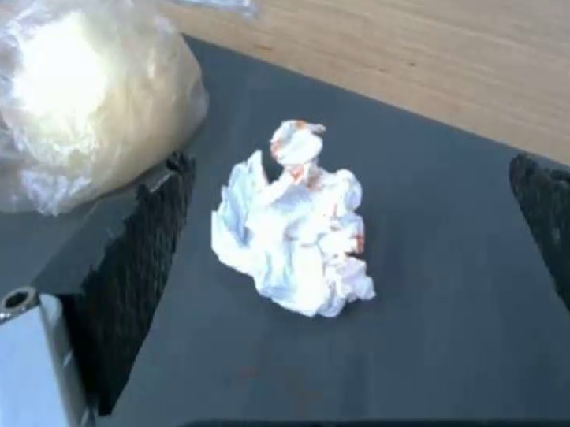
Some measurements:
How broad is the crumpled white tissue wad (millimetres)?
67
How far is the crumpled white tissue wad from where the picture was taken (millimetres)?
171
